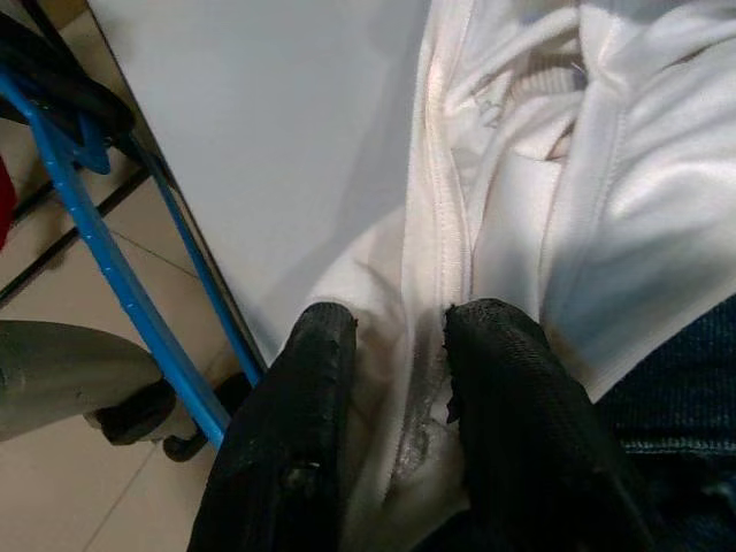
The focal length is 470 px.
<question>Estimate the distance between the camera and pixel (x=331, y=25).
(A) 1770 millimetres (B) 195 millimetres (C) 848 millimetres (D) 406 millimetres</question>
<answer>(B) 195 millimetres</answer>
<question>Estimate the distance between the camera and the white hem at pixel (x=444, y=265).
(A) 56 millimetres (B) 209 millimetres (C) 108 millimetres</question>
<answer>(C) 108 millimetres</answer>
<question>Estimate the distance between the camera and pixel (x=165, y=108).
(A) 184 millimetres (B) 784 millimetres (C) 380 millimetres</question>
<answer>(A) 184 millimetres</answer>
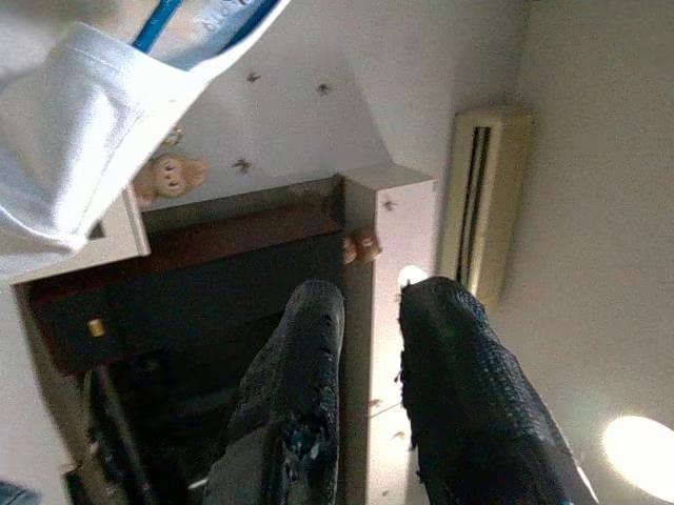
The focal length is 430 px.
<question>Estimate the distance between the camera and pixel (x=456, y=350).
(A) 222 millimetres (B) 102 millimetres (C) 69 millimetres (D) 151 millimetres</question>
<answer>(C) 69 millimetres</answer>
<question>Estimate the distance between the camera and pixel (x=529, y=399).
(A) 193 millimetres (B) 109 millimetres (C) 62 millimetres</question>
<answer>(C) 62 millimetres</answer>
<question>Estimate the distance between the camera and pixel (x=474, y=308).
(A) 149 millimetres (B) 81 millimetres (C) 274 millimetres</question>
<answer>(B) 81 millimetres</answer>
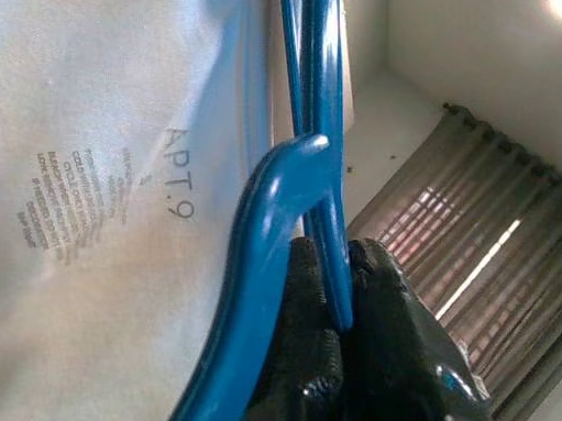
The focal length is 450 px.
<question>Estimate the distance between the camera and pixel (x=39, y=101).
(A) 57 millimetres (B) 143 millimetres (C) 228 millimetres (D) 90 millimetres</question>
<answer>(B) 143 millimetres</answer>
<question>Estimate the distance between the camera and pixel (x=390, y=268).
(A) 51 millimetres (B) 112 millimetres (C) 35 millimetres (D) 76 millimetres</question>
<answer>(D) 76 millimetres</answer>
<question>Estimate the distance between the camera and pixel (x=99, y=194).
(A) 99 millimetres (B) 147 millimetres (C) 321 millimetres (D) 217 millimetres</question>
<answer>(B) 147 millimetres</answer>
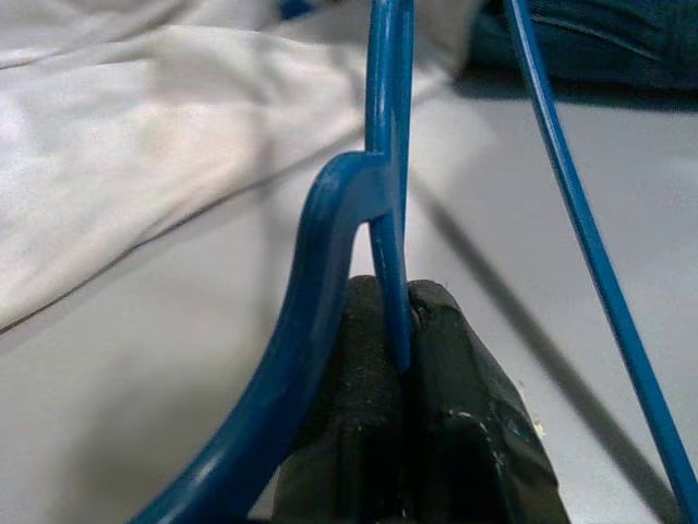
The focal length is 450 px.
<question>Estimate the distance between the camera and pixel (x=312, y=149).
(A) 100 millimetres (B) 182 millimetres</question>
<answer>(B) 182 millimetres</answer>
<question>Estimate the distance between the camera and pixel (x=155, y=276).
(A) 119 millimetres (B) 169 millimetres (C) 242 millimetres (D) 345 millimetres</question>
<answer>(B) 169 millimetres</answer>
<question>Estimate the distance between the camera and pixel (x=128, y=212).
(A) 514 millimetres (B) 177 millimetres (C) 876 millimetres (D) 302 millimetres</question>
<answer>(B) 177 millimetres</answer>
